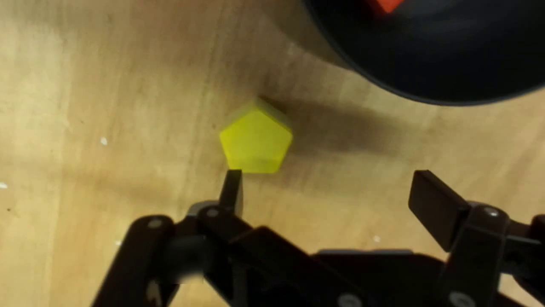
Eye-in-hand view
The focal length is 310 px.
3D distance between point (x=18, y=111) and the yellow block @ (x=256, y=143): 16 cm
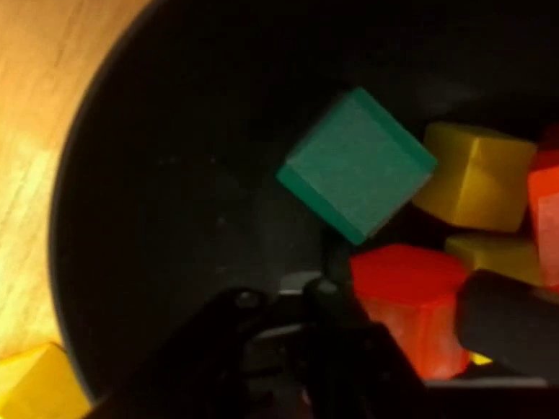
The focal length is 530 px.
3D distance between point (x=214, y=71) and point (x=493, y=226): 9 cm
